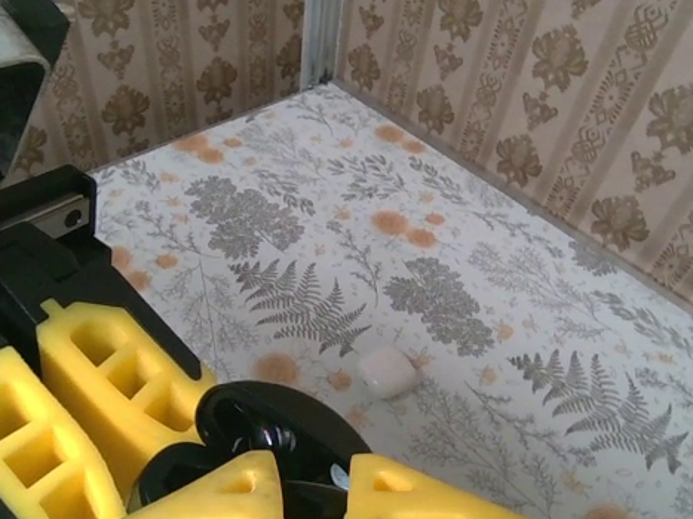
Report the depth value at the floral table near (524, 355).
0.558 meters

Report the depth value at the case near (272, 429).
0.117 meters

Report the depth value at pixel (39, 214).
0.149 meters

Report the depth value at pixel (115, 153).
0.769 meters

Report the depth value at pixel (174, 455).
0.117 meters

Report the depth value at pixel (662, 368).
0.566 meters

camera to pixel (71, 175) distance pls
0.158 meters

